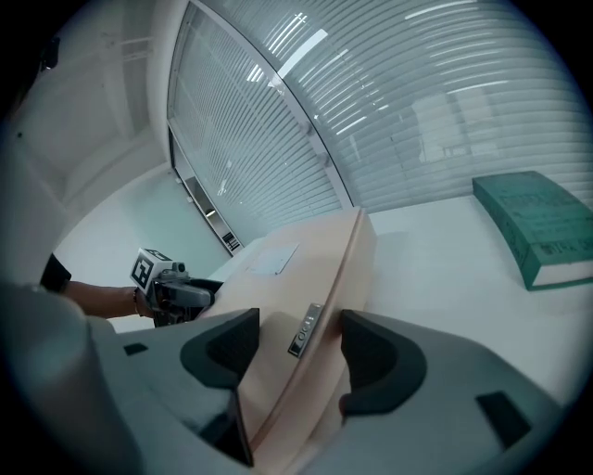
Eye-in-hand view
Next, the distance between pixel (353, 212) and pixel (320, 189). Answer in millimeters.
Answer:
341 millimeters.
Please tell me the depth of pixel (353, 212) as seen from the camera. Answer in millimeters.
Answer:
137 millimeters.
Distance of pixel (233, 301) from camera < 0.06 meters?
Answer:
Nope.
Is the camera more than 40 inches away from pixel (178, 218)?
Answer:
Yep.
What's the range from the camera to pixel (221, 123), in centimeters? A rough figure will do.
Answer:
51 centimeters.
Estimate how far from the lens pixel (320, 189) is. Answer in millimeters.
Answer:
449 millimeters.
